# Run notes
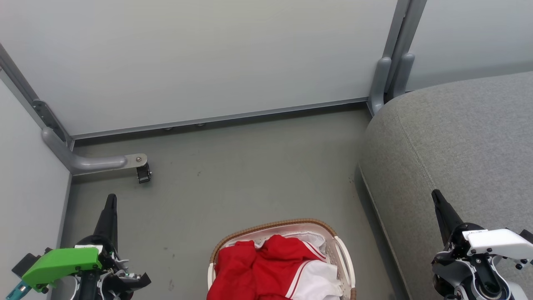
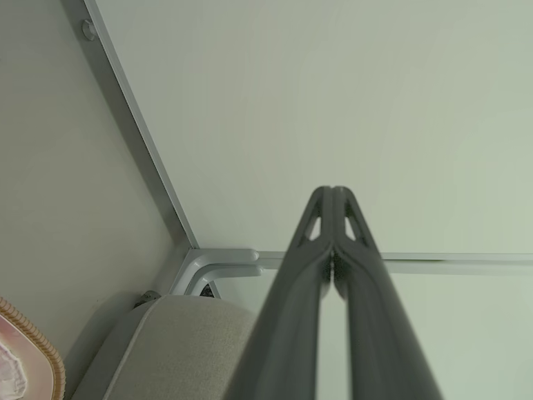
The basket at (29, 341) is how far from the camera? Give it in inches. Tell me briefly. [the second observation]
That's 16.5 in.
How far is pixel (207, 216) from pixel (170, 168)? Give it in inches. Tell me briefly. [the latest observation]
Roughly 6.0 in in a straight line.
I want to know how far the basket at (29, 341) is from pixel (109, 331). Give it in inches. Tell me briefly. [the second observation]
They're about 12.6 in apart.
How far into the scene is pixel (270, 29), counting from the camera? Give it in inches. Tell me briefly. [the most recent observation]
Around 24.2 in.
